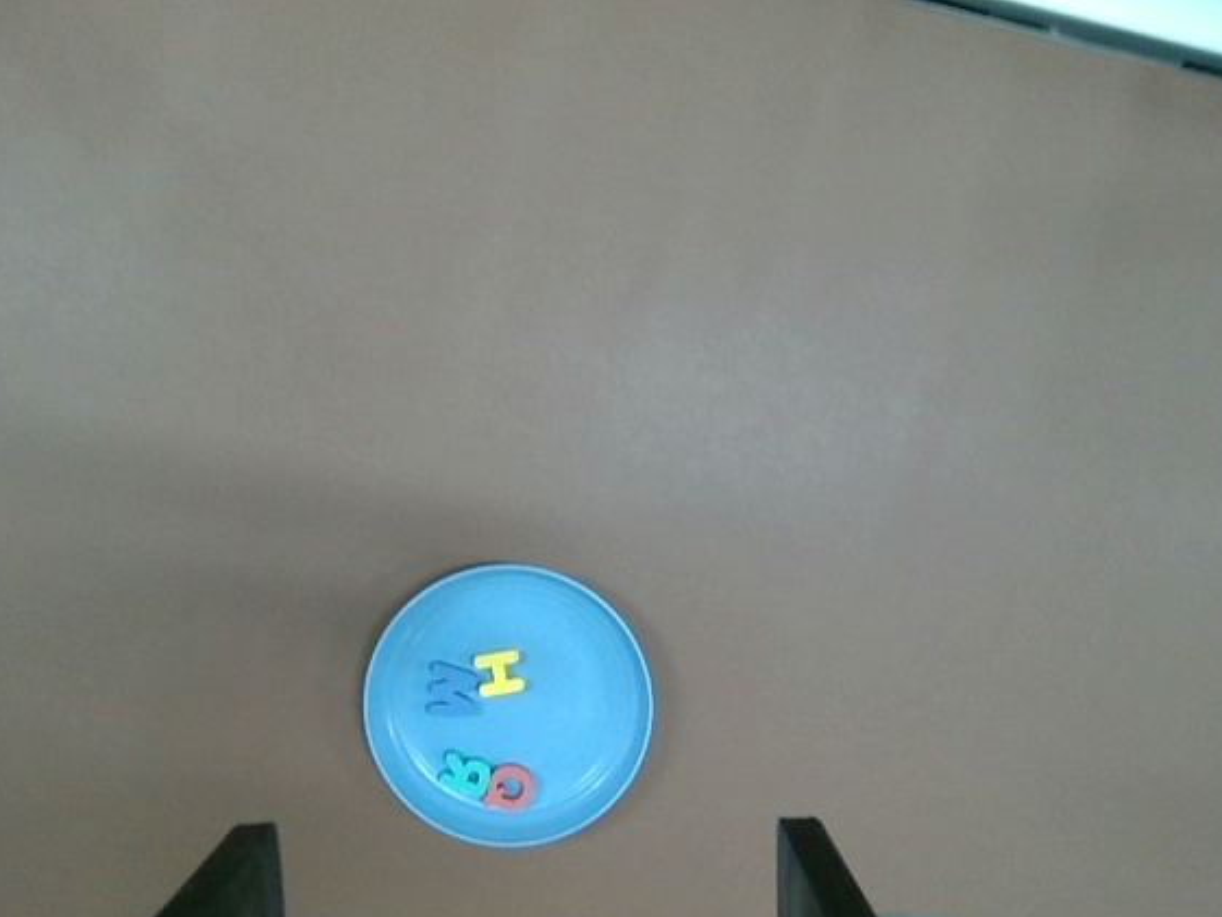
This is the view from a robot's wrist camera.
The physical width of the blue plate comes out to 19.8 cm.
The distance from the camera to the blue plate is 58.5 cm.
